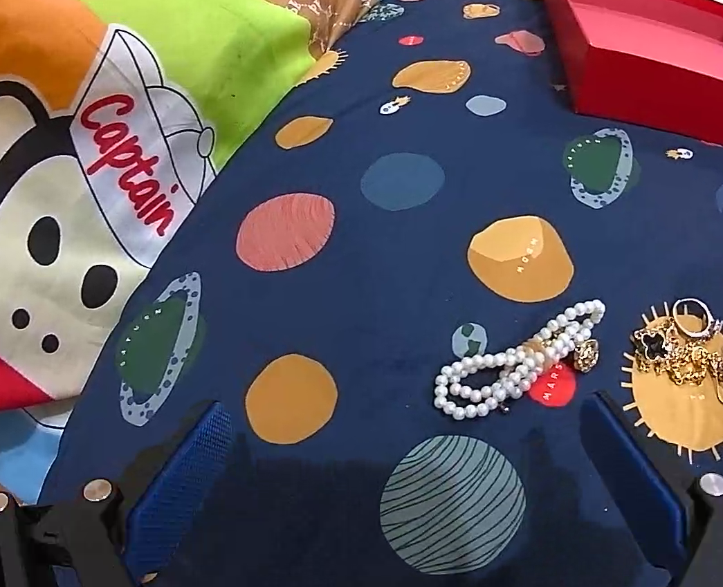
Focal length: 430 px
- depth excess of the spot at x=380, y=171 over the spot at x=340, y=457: 7.2 centimeters
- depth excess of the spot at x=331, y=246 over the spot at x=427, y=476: 5.6 centimeters
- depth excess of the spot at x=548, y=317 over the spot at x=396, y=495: 2.6 centimeters
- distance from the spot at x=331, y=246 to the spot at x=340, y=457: 9.1 centimeters
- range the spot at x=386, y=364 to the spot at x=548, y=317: 6.6 centimeters
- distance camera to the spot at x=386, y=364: 15.4 centimeters
